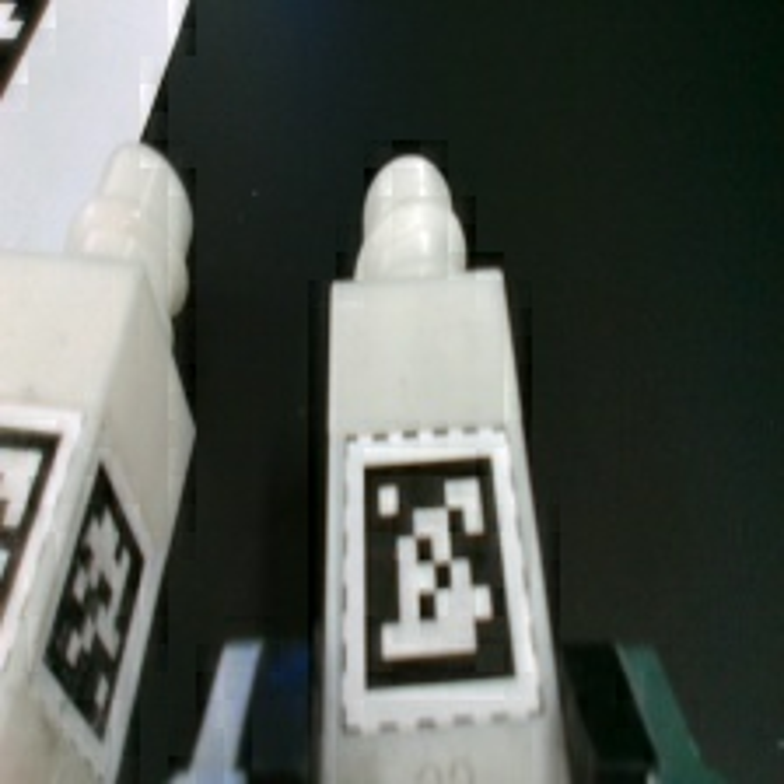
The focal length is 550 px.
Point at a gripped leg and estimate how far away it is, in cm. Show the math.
Pixel: (435, 456)
Edge pixels: (327, 469), (526, 469)
Apparent span = 526 − 327 = 199 px
True span ≈ 2.9 cm
Depth = focal length × true span ÷ apparent span = 550 × 2.9 ÷ 199 = 8.0 cm
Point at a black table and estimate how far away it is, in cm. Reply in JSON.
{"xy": [631, 211], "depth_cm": 15.0}
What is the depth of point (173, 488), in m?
0.12
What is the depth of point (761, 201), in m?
0.15
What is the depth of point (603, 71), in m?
0.17
